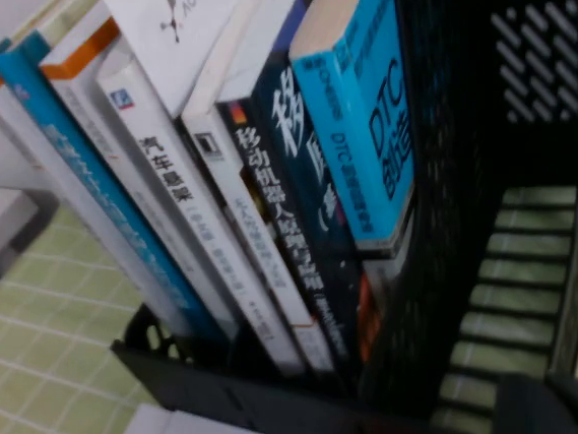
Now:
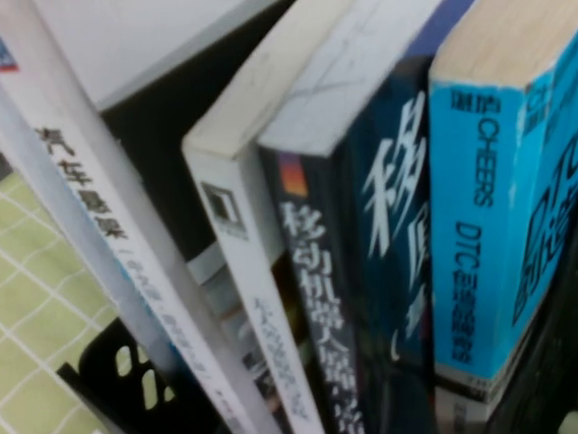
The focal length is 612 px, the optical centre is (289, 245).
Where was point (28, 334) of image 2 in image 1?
[64, 371]
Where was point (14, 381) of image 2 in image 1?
[63, 406]
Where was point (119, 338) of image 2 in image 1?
[140, 318]
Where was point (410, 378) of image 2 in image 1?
on the gripper
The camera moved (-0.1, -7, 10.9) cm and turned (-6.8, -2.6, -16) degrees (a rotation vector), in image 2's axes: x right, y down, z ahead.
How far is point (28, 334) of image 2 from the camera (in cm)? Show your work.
Same point in image 1: (64, 371)
Lens distortion: small
With the camera's turn undone = (64, 371) rotated by (6.8, 2.6, 16) degrees = (82, 235)
Disparity in y = 235 − 334 = -99 px
Pixels from centre = 235 − 245 = -10 px
Depth = (focal length × move down − pixels from centre × move ahead) ÷ disparity = (612 × (-7) − (-10) × 10.9) ÷ (-99) = (-4284 − (-109)) ÷ (-99) = -4175 ÷ (-99) = 42.2 cm
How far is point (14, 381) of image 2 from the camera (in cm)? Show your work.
Same point in image 1: (63, 406)
Lens distortion: small
With the camera's turn undone = (63, 406) rotated by (6.8, 2.6, 16) degrees = (73, 267)
Disparity in y = 267 − 381 = -114 px
Pixels from centre = 267 − 245 = 22 px
Depth = (focal length × move down − pixels from centre × move ahead) ÷ disparity = (612 × (-7) − 22 × 10.9) ÷ (-114) = (-4284 − 239.8) ÷ (-114) = -4523.8 ÷ (-114) = 39.7 cm
